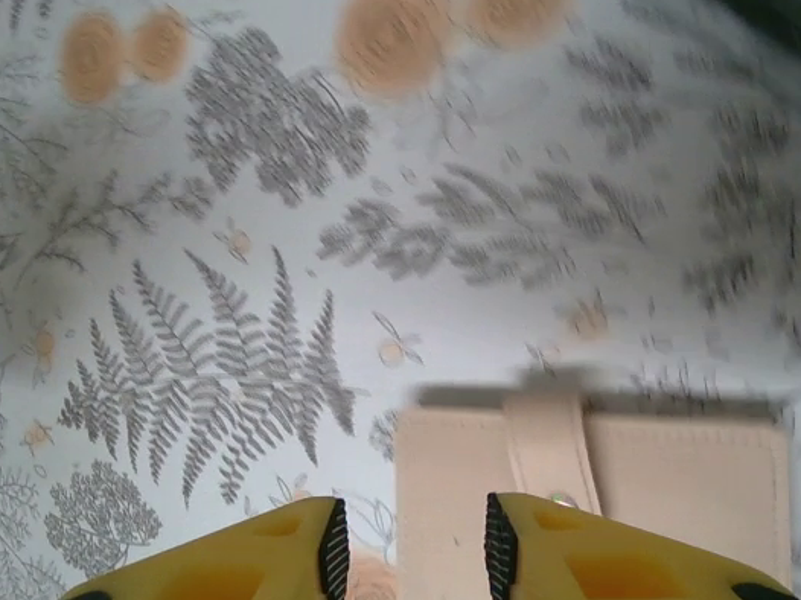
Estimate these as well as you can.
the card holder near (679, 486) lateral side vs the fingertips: Right.
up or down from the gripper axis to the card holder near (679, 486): Down.
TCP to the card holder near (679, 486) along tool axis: 5.1 cm.
